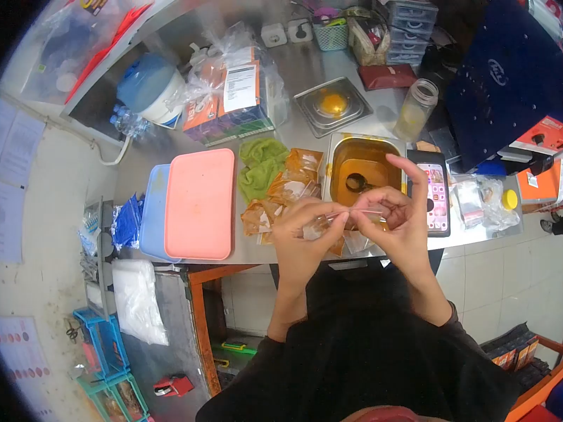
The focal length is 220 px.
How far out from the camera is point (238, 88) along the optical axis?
0.455 meters

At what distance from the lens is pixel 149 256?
0.648m

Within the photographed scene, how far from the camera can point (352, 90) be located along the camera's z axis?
1.701 ft

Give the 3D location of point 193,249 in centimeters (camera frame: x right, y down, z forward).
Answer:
(-24.2, 10.3, 55.4)

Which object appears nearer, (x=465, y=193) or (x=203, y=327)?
(x=465, y=193)

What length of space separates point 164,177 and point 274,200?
43.5cm

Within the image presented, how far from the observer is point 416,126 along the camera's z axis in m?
0.388

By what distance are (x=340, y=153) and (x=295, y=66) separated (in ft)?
1.671

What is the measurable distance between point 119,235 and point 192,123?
52.9cm

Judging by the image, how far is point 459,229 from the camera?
1.371 feet

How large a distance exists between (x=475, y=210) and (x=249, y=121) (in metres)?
0.623

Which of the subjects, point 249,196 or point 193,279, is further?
point 193,279

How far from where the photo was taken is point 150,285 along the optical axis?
61.9 cm

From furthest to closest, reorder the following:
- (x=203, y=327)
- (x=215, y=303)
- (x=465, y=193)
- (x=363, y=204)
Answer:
(x=215, y=303) > (x=203, y=327) > (x=465, y=193) > (x=363, y=204)

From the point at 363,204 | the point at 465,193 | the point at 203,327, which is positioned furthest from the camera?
the point at 203,327

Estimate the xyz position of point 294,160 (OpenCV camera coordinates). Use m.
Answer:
(0.031, -0.123, 0.516)

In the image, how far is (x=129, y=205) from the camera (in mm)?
660

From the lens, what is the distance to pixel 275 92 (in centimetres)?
57.4

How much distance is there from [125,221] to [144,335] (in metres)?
0.419

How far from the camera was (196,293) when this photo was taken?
24.25 inches

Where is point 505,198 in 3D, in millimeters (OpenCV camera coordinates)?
(606, -40, 346)

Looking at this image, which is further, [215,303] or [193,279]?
[215,303]

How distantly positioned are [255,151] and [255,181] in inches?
3.71
